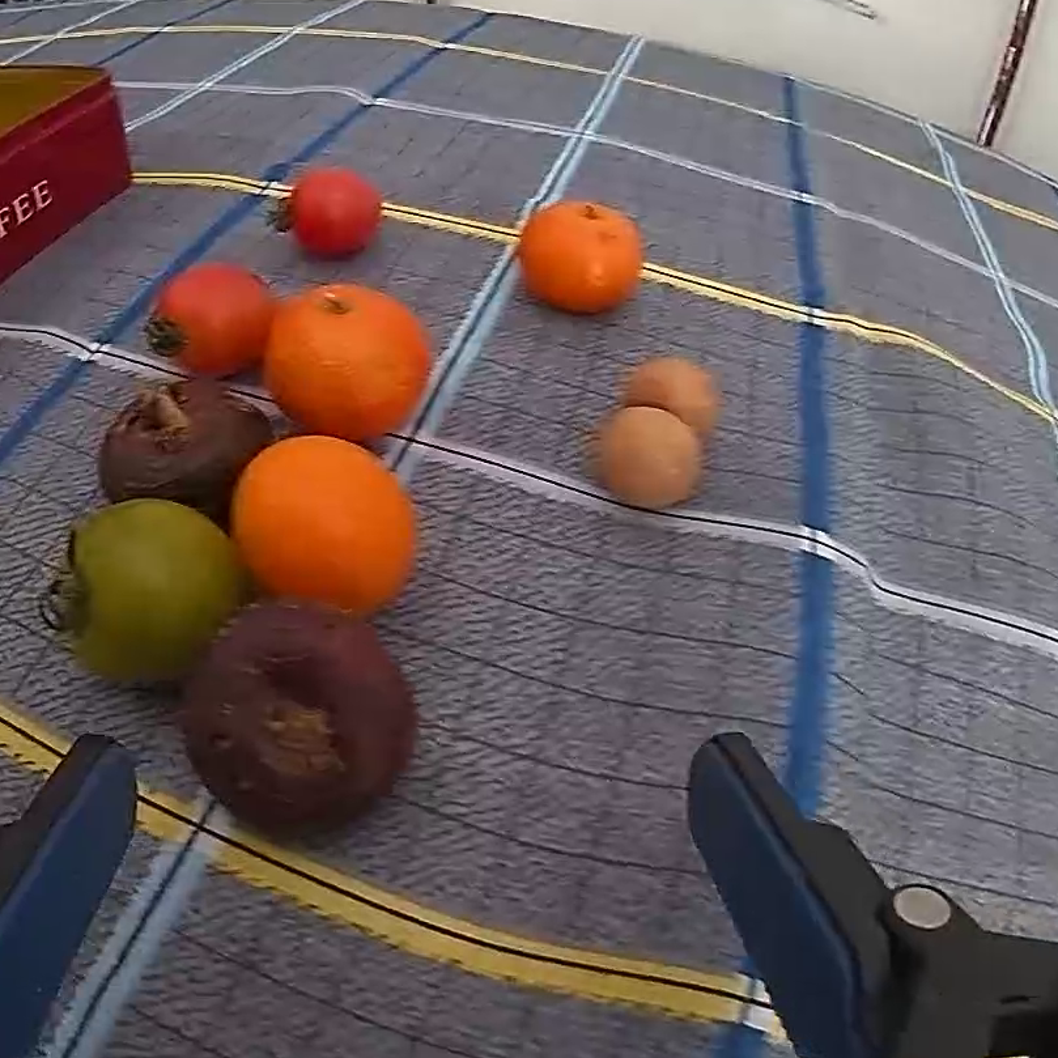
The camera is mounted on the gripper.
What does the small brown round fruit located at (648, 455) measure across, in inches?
1 inch.
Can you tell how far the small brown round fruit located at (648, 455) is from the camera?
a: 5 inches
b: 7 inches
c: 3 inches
b
